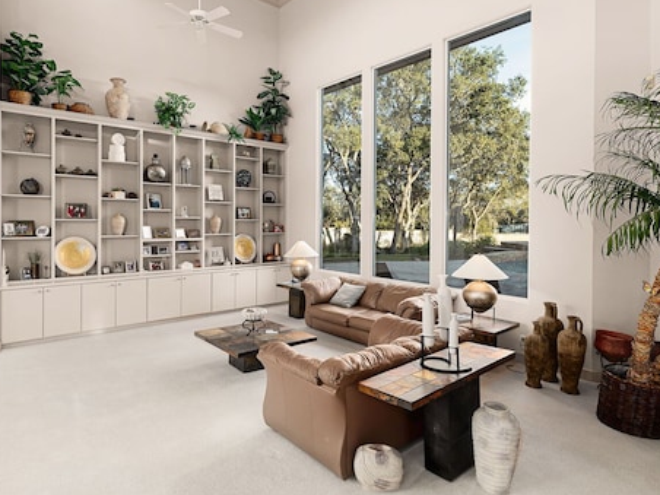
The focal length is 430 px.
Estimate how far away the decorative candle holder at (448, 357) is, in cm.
266.9
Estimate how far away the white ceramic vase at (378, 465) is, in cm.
241.2
